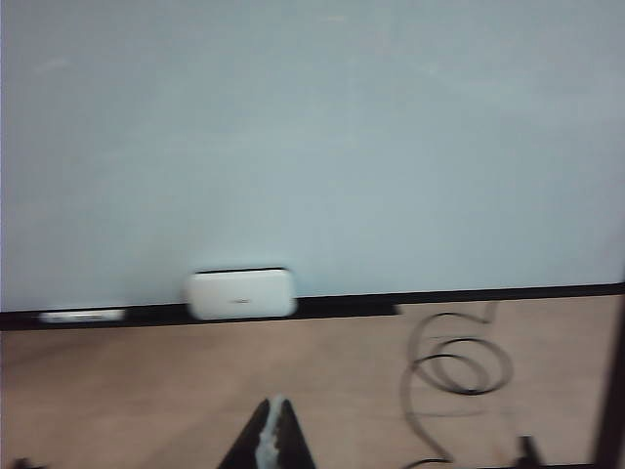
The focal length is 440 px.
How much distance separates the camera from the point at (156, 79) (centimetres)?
46.4 cm

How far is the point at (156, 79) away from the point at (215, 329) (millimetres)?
1371 mm

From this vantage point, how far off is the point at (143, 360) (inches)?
62.6 in

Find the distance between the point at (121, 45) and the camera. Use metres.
0.452 m

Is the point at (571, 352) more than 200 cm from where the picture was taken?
No

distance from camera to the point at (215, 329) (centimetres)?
170.8 cm

